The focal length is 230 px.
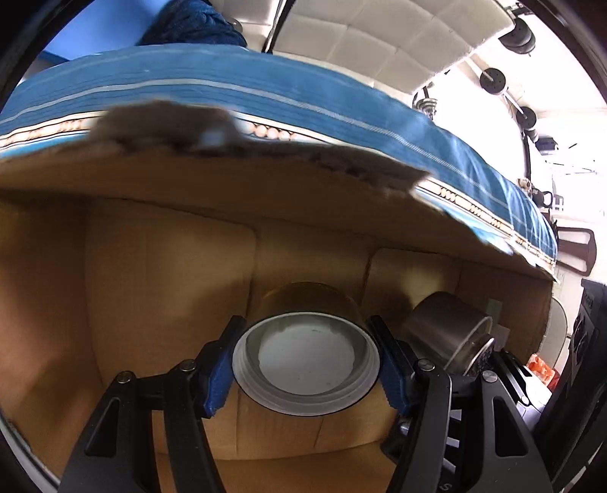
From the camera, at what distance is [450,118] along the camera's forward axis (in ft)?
3.436

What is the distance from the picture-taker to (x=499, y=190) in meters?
0.200

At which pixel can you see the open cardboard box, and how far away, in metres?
[151, 273], 0.119 metres

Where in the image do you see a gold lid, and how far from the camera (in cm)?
(307, 357), 9.9 cm

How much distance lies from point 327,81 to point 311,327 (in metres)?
0.161

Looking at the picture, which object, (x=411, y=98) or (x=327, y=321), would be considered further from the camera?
(x=411, y=98)

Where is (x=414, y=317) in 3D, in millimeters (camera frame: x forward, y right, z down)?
(124, 65, 36)

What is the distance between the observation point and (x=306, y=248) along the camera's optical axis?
147 millimetres

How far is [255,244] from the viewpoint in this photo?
137 mm

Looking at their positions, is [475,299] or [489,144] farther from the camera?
[489,144]

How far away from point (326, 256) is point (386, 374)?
84 mm

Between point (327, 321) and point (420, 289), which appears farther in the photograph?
point (420, 289)

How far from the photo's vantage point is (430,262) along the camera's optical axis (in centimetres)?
18.1

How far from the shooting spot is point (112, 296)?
0.112 metres

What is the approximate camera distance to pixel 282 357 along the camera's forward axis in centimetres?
9.8

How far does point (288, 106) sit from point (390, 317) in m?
0.174

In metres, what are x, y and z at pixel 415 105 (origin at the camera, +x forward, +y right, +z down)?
(0.921, 0.577, -0.792)

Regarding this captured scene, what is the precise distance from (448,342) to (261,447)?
19.7 cm

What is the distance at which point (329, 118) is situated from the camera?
135mm
